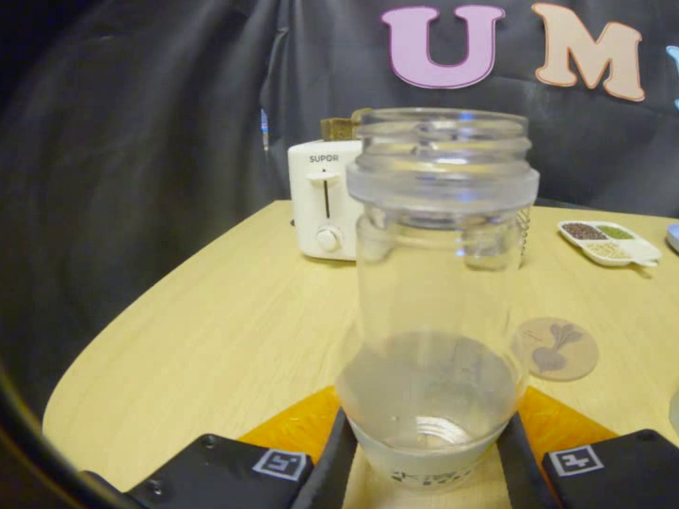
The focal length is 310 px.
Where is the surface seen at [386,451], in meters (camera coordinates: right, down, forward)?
(0.010, 0.075, 0.083)

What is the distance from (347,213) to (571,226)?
1.223ft

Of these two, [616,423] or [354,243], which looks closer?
[616,423]

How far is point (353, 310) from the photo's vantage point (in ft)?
0.987

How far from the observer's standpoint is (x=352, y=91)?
2.321 ft

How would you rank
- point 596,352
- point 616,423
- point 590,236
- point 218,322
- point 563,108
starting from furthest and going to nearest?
point 563,108 → point 590,236 → point 218,322 → point 596,352 → point 616,423

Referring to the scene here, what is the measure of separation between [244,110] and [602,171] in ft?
3.105

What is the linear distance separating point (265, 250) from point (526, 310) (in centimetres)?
38.3

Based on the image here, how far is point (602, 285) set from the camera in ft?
0.875

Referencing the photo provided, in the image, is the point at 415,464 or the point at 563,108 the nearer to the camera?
the point at 415,464

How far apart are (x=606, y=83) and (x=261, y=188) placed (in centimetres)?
98.3

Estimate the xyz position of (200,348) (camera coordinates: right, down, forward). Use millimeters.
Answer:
(-139, 97, 262)

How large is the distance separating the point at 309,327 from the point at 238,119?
0.646m

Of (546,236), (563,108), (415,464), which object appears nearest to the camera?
(415,464)

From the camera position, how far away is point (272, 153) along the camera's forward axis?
2.630 feet

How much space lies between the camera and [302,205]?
379 millimetres

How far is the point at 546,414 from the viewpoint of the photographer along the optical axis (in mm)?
79

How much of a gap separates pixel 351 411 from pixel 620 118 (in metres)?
0.929

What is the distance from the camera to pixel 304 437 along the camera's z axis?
9.1cm

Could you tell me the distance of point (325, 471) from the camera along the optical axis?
0.230 ft

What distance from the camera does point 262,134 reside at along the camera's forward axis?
74.9 centimetres

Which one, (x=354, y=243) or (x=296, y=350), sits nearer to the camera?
(x=296, y=350)

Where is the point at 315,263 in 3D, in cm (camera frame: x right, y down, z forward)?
(-3.2, 1.4, 41.6)
